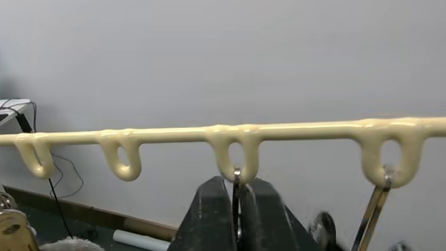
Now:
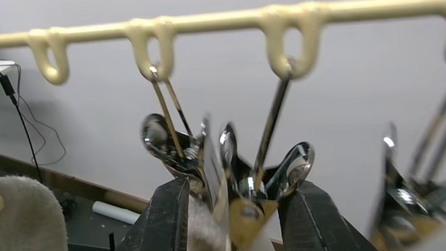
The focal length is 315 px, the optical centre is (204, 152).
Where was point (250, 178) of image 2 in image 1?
moved
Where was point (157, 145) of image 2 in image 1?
moved
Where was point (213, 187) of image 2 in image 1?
moved
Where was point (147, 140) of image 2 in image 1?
moved
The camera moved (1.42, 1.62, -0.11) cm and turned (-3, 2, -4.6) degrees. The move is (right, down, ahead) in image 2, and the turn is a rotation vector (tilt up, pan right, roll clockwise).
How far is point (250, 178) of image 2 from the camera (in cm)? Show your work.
Match in image 1: it moved, so can't triangulate
Depth by eye ≈ 9.6 cm
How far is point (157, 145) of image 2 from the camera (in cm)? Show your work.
Match in image 1: it moved, so can't triangulate
Depth by eye ≈ 10.6 cm
